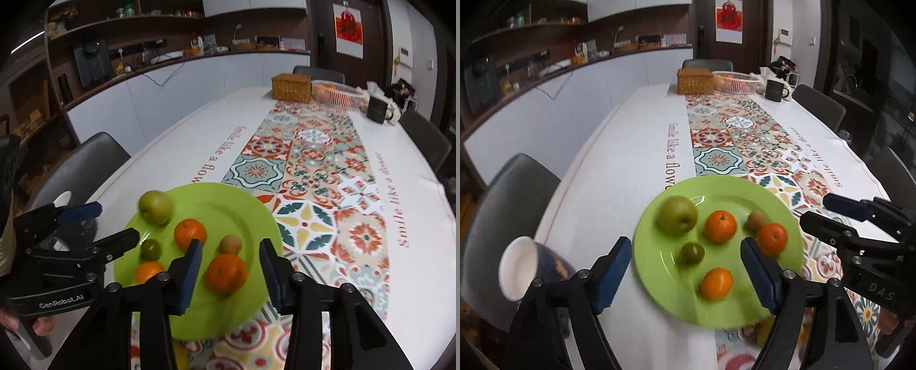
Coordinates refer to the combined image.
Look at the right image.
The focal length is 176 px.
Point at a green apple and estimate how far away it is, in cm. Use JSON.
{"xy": [677, 214], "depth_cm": 19.9}
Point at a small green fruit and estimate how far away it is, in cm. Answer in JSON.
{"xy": [692, 252], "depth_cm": 18.3}
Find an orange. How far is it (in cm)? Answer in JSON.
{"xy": [721, 226], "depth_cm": 20.0}
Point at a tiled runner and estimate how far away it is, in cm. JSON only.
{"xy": [733, 122], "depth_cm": 47.4}
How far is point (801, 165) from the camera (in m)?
0.335
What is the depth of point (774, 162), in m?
0.340
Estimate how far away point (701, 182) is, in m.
0.274
